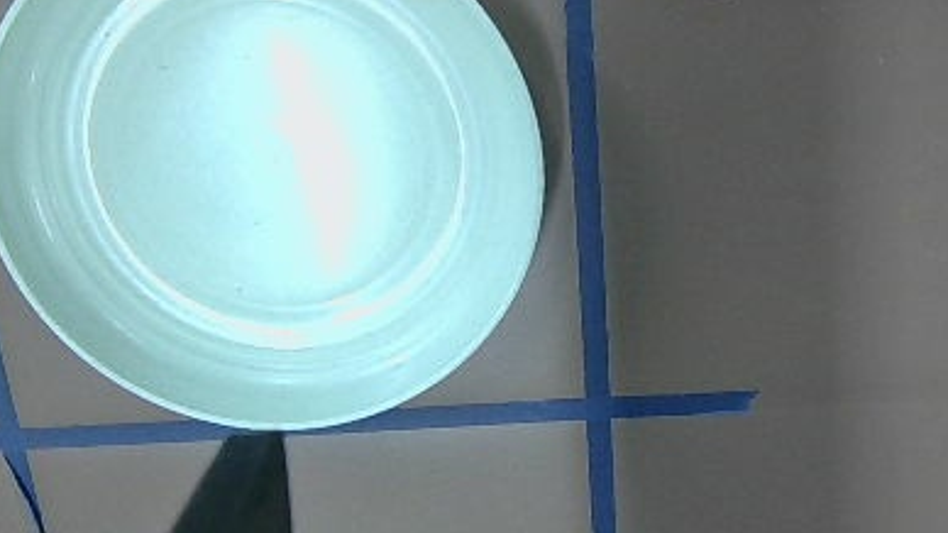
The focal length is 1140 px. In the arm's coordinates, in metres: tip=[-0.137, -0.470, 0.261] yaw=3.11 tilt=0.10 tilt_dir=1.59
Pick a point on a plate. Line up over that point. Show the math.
Plate: at (260, 160)
Where the gripper would land: (590, 65)
Offset right in the image ~ -0.120 m
Offset up in the image ~ -0.032 m
Image right, in the arm's axes = (cos(yaw), sin(yaw)) = (cos(3.11), sin(3.11)) = (-1.000, 0.032)
Image up, in the arm's axes = (-sin(yaw), cos(yaw)) = (-0.032, -1.000)
Move = offset right * image right + offset up * image up = -0.120 * (-1.000, 0.032) + (-0.032) * (-0.032, -1.000) = (0.121, 0.028) m
Target = tip + move = (-0.137, -0.470) + (0.121, 0.028) = (-0.016, -0.442) m
Length of the move = sqrt(0.121**2 + 0.028**2) = 0.124 m
Lined up to begin with (within 0.02 m)? 0.124 >= 0.02, so no
